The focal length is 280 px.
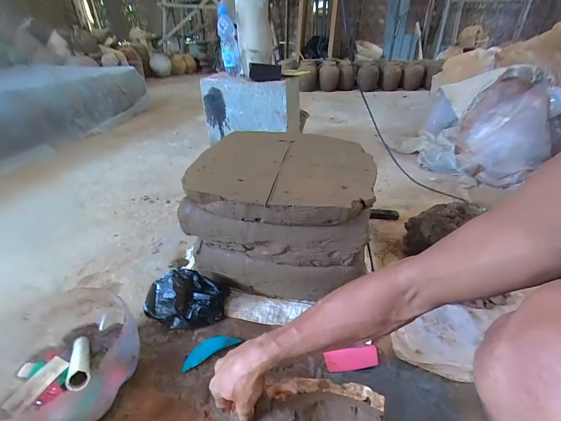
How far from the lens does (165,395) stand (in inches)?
20.52

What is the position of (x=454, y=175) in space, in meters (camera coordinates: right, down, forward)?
(0.708, -0.141, 1.157)

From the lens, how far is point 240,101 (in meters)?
1.160

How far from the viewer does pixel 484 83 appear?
122.7 centimetres

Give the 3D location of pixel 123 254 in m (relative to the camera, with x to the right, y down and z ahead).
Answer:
(-0.471, 0.133, 0.856)

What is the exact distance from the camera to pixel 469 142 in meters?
1.230

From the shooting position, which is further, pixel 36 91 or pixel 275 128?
pixel 36 91

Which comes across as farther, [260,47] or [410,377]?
[260,47]

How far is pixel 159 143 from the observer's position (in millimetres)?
1659

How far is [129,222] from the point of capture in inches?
39.91

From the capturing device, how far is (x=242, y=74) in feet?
3.939

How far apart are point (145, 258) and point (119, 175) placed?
74.6 centimetres

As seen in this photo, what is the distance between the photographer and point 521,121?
1.115 m

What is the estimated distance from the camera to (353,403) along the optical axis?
432mm

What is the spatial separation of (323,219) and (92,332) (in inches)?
21.79

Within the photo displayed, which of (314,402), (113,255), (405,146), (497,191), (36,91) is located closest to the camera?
(314,402)

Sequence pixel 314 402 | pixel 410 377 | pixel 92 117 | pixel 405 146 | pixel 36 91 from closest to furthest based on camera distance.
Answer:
pixel 314 402, pixel 410 377, pixel 405 146, pixel 36 91, pixel 92 117

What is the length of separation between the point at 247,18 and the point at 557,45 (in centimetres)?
120.8

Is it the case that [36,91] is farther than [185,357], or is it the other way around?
[36,91]

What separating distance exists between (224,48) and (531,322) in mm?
1312

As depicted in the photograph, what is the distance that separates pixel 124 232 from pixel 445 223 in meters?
0.974

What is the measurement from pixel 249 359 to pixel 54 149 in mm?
1762

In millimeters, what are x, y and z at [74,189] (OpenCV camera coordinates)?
(-870, -87, 1199)
